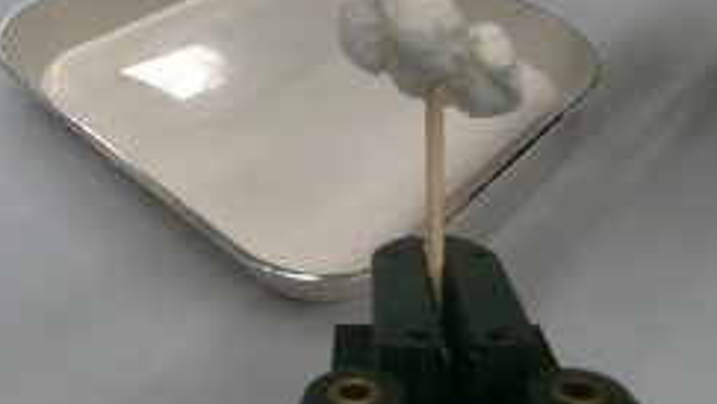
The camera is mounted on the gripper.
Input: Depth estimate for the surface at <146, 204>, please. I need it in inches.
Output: 7.0 in
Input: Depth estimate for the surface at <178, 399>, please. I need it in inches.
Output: 5.4 in
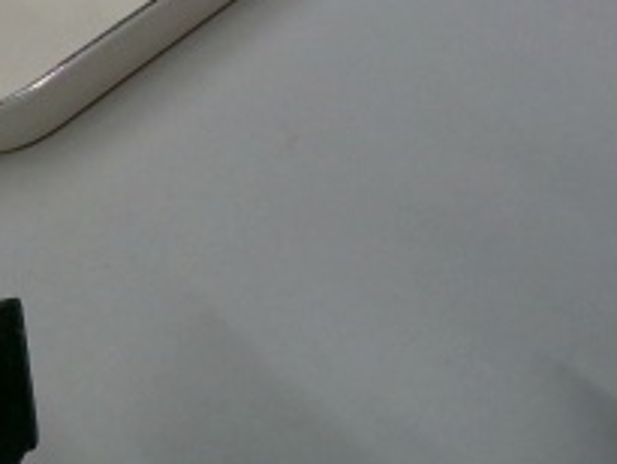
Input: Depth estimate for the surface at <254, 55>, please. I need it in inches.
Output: 6.9 in
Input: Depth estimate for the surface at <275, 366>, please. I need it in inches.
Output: 4.7 in
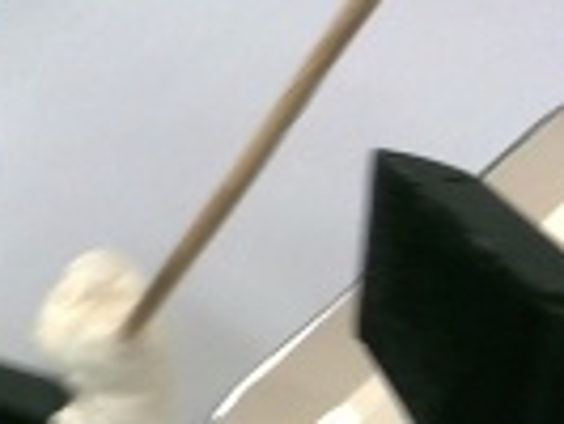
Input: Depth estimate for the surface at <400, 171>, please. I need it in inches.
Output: 3.8 in
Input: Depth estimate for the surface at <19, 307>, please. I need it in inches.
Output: 10.8 in
